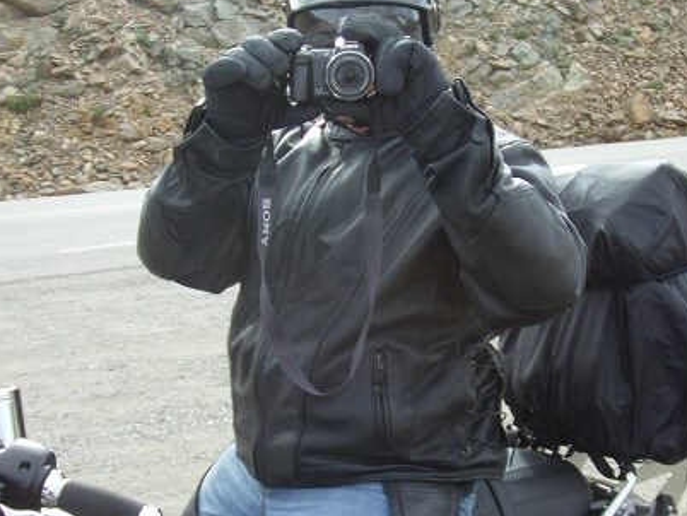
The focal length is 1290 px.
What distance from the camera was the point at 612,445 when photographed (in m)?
2.60

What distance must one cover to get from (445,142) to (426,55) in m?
0.15

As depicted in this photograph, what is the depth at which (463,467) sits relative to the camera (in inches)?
91.0

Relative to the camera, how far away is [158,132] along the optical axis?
59.6 ft

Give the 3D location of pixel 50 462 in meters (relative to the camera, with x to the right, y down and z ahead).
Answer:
(-0.39, 0.27, 1.75)

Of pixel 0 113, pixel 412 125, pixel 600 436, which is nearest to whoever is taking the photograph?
pixel 412 125

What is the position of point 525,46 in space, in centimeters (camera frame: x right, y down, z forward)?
(301, -349, 2137)

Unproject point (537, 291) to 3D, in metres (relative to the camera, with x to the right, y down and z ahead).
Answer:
(0.34, 0.06, 2.25)

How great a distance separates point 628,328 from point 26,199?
14120 millimetres

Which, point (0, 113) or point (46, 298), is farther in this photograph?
point (0, 113)

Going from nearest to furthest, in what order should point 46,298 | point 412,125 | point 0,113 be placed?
point 412,125
point 46,298
point 0,113

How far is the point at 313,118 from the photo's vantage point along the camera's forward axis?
239 cm

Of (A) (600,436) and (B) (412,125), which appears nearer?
(B) (412,125)

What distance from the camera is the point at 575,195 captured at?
2.76 meters

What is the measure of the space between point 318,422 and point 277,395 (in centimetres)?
10

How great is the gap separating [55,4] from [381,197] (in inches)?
748

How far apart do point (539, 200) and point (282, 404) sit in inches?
22.6

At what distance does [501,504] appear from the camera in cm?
243

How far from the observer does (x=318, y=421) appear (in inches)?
88.0

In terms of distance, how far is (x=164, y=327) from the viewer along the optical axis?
7.56m

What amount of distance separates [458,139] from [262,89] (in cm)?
36

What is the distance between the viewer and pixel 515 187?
222 cm
